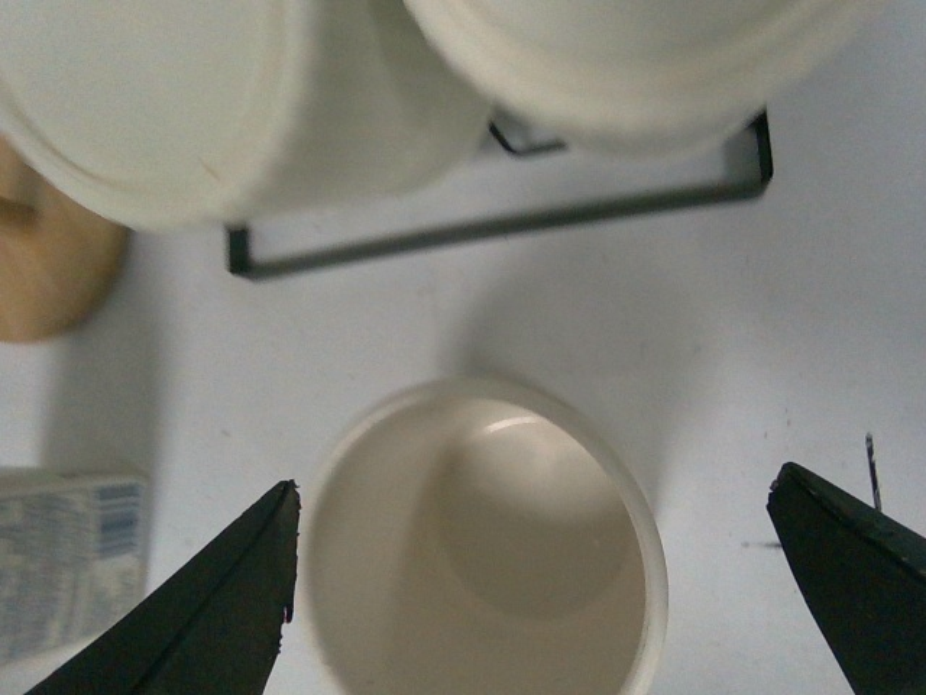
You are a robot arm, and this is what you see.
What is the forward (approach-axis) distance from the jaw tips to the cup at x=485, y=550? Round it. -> About 7 centimeters.
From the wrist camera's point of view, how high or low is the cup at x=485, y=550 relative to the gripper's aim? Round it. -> Down by 10 centimeters.
